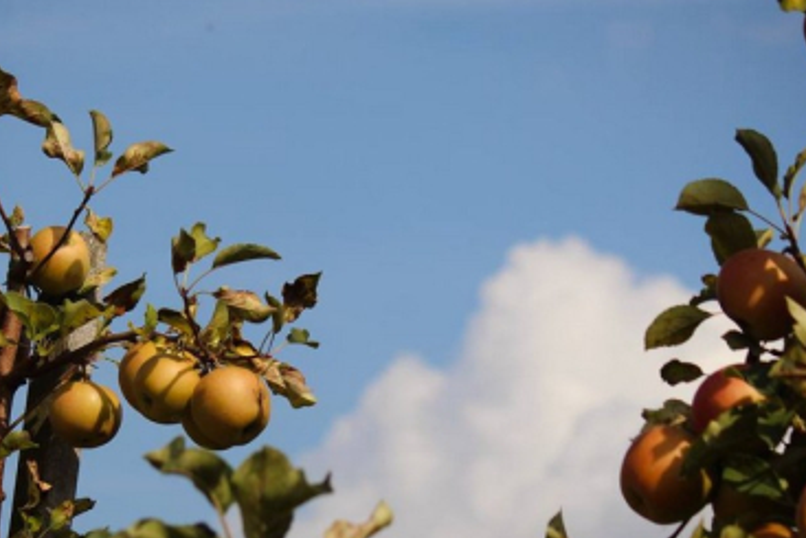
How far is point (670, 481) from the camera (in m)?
2.424
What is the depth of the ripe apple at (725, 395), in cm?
241.0
